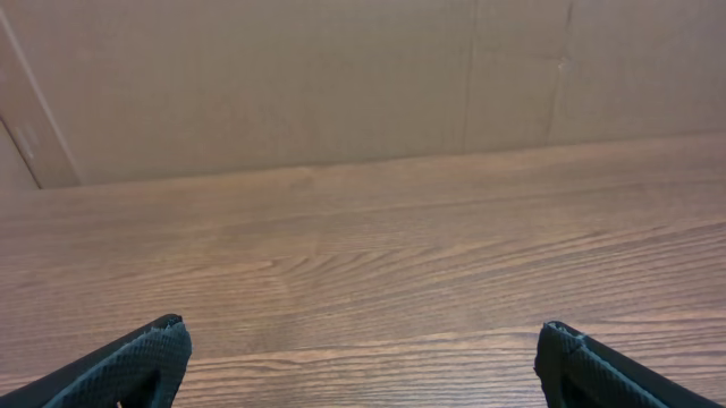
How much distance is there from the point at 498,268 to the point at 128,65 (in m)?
0.563

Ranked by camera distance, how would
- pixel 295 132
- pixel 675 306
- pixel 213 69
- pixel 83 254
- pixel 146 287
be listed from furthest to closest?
pixel 295 132, pixel 213 69, pixel 83 254, pixel 146 287, pixel 675 306

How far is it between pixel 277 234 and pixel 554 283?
30.1 cm

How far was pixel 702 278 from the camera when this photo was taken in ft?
1.103

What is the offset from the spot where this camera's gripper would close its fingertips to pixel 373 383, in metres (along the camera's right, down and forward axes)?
(0.007, 0.096, 0.170)

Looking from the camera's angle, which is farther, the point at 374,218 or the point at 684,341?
the point at 374,218

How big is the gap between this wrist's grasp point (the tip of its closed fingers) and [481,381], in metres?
0.209

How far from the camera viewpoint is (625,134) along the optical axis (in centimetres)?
63.1

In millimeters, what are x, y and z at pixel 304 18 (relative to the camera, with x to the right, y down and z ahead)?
(-84, -258, 508)

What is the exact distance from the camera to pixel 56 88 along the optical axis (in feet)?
1.752

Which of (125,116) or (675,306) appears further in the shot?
(125,116)

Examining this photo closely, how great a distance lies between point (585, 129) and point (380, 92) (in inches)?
14.14

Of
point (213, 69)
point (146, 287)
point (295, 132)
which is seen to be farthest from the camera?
point (295, 132)

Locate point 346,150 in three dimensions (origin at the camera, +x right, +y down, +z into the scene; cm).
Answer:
(-3.0, -9.0, 61.0)

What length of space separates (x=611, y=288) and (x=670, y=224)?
15.2 centimetres

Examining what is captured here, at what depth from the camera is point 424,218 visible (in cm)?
45.3

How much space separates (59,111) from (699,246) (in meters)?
0.845

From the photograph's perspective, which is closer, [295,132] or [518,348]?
[518,348]

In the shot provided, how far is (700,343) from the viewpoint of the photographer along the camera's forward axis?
0.909 feet

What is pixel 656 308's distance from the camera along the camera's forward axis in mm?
308

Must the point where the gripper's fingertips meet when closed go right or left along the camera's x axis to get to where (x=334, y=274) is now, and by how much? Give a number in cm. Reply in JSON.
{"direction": "left", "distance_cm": 3.0}

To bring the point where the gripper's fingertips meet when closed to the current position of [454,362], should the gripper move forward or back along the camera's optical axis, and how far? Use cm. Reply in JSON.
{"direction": "forward", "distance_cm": 18.2}

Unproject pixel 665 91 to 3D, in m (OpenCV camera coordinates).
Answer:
(0.495, -0.187, 0.600)

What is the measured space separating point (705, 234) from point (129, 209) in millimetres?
712

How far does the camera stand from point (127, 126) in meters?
0.567

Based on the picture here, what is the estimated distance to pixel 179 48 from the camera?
0.516 metres

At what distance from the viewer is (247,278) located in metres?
0.375
